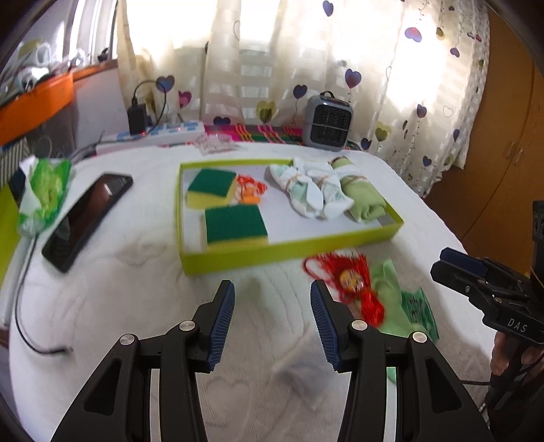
A string stretched from the grey heater near (326,122) to the green cloth bag near (398,306) would measure 421 mm.
The direct distance between the power strip near (160,134) and the surface at (119,299) works out to 357 mm.
Looking through the camera, the rolled green towel near (362,199) is about 260 mm away.
Of the power strip near (160,134) and the green cloth bag near (398,306), the camera is closer to the green cloth bag.
Relative to the lime-green tray near (292,250), the surface at (136,77) is further back by 95 mm.
The red tassel ornament near (350,282) sits 193 mm from the camera.
